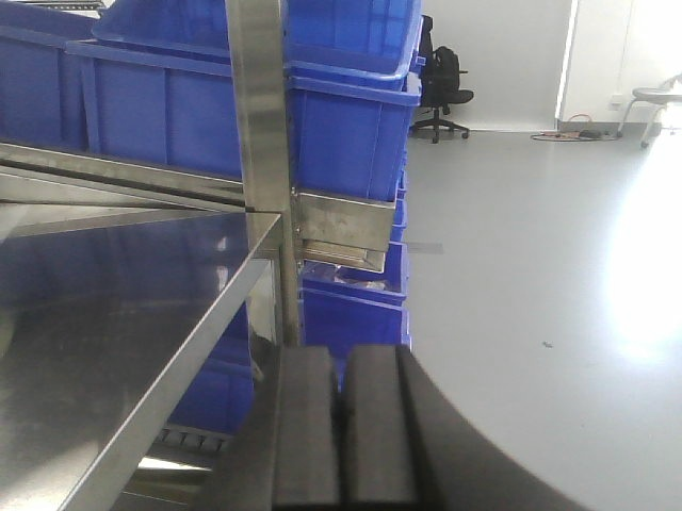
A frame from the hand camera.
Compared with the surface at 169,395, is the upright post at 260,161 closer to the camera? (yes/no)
no

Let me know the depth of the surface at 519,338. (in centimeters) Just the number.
181

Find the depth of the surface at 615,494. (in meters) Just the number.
1.25

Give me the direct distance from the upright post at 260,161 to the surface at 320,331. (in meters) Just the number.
0.85

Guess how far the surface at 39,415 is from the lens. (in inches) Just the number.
13

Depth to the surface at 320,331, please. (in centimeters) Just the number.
142

